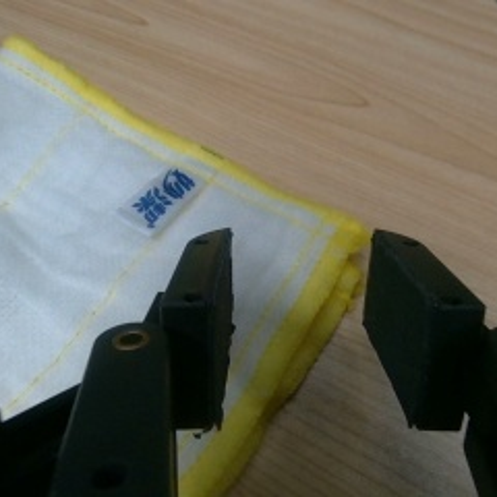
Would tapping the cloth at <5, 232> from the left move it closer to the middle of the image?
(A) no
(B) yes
B
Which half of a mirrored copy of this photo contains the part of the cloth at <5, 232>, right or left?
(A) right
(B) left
A
